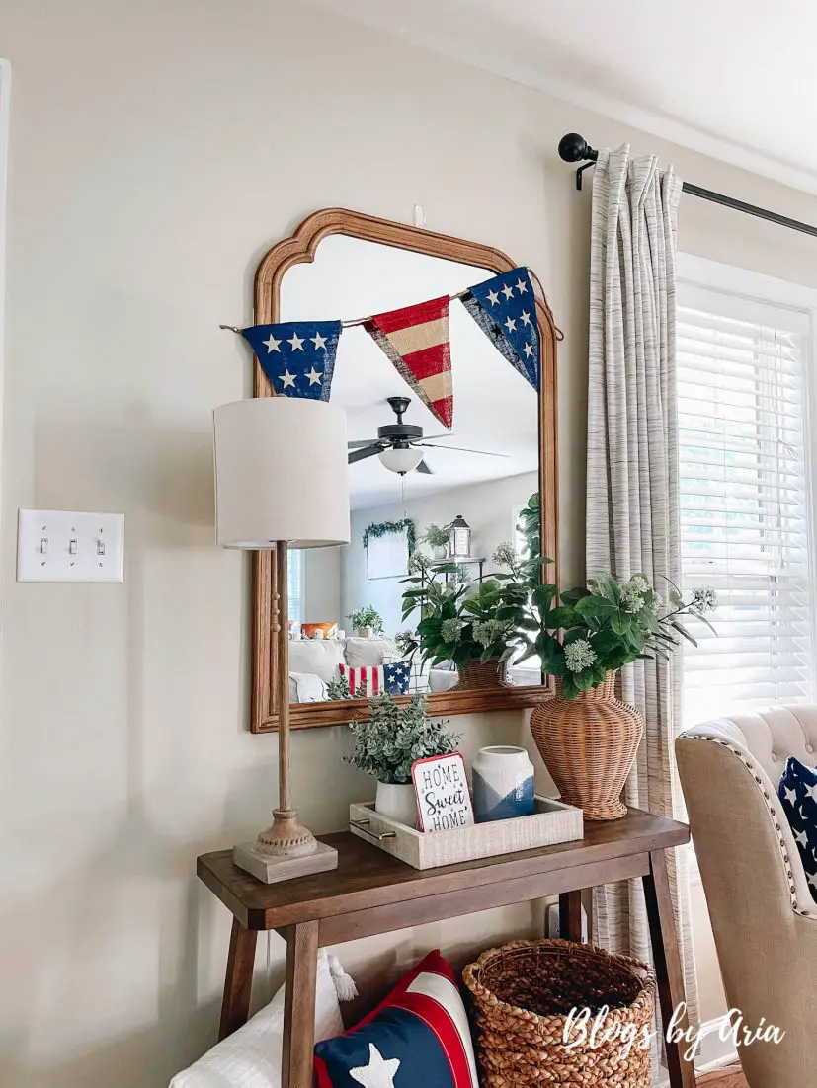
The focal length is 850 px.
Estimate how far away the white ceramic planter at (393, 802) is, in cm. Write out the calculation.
Opposite edges: (409, 783), (409, 827)
Physical size ~ 8.4 cm
Size in the image = 827 - 783 = 44 px
Distance from the camera = focal length * physical size / size in the image = 850 * 8.4 / 44 = 162.3 cm
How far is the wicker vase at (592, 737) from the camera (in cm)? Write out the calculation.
Opposite edges: (559, 692), (616, 820)
Physical size ~ 29.6 cm
Size in the image = sqrt((616 - 559)**2 + (820 - 692)**2) = 140 px
Distance from the camera = focal length * physical size / size in the image = 850 * 29.6 / 140 = 179.7 cm
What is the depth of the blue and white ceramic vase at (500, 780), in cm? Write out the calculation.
Opposite edges: (503, 745), (503, 819)
Physical size ~ 14.4 cm
Size in the image = 819 - 745 = 74 px
Distance from the camera = focal length * physical size / size in the image = 850 * 14.4 / 74 = 165.4 cm
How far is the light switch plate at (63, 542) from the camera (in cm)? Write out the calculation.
Opposite edges: (16, 546), (124, 546)
Physical size ~ 19.2 cm
Size in the image = 124 - 16 = 108 px
Distance from the camera = focal length * physical size / size in the image = 850 * 19.2 / 108 = 151.1 cm
